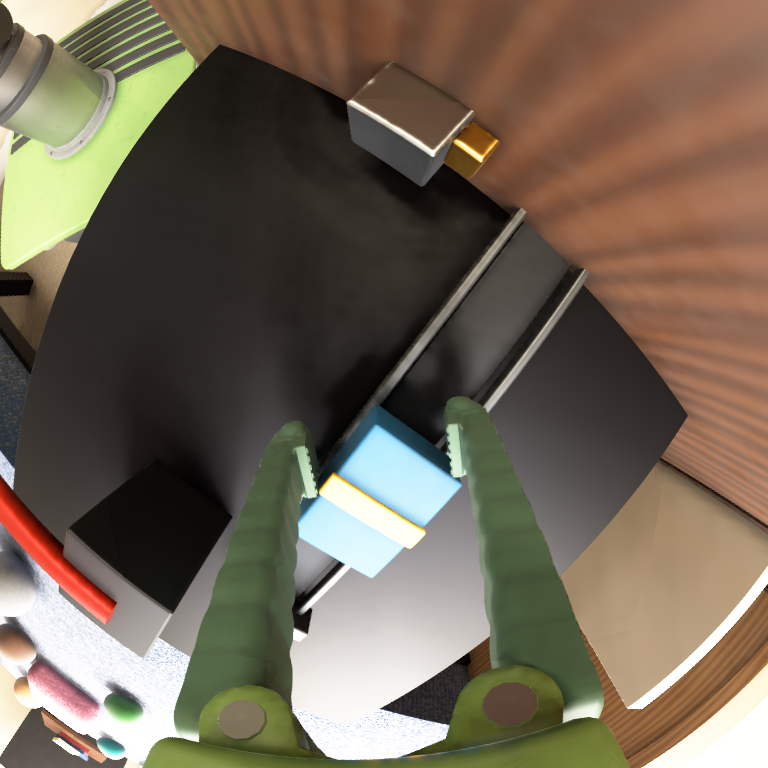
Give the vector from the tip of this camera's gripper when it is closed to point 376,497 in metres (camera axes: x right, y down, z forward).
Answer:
(-0.002, 0.029, -0.029)

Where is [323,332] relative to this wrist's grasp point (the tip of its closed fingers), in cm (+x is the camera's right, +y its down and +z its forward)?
(-4.0, -7.3, 1.8)

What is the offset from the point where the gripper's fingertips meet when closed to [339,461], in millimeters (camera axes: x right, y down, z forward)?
(-24, 10, -18)

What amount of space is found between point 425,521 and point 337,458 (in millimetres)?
68

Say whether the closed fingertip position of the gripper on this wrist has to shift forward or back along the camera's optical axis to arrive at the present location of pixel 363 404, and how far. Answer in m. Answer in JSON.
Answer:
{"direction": "forward", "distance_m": 0.029}

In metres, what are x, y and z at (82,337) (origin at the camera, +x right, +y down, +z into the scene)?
(-0.268, -0.041, 0.243)

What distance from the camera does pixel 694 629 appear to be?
28.3cm

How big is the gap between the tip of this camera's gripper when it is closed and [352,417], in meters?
0.04

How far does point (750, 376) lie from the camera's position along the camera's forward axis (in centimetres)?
14.0

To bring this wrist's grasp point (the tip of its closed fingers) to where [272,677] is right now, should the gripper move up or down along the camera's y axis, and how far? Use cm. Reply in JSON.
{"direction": "down", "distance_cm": 3.0}

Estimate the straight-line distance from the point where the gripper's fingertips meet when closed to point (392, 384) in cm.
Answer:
3.8

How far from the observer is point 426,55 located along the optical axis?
0.12 meters

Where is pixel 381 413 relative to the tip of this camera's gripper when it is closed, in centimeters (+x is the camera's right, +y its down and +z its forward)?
(0.1, -1.9, -1.0)

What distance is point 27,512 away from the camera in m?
0.15

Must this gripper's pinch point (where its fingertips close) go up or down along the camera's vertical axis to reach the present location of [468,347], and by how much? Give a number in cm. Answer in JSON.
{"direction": "up", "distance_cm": 6.2}

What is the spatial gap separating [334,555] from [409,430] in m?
0.09

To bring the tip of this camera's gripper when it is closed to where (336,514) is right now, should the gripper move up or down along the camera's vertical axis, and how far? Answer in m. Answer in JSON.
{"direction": "down", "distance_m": 0.040}

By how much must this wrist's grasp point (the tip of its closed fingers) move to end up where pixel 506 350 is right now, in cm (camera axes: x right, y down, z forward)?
(8.9, -6.1, 1.5)

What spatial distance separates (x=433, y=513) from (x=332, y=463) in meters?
0.07

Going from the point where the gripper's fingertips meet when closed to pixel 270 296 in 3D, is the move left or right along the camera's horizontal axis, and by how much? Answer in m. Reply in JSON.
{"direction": "left", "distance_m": 0.078}
